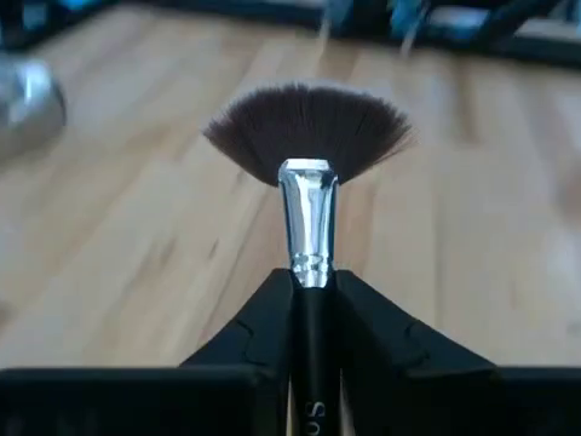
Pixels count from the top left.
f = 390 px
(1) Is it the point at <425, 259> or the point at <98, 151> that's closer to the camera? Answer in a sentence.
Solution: Between the point at <425, 259> and the point at <98, 151>, the one more in the foreground is the point at <425, 259>.
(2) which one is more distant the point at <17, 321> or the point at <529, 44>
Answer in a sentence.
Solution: Comparing how far the point at <17, 321> and the point at <529, 44> are from the camera, the farther is the point at <529, 44>.
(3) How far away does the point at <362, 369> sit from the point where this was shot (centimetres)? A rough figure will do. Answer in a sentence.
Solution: Looking through the camera, the point at <362, 369> is about 8cm away.
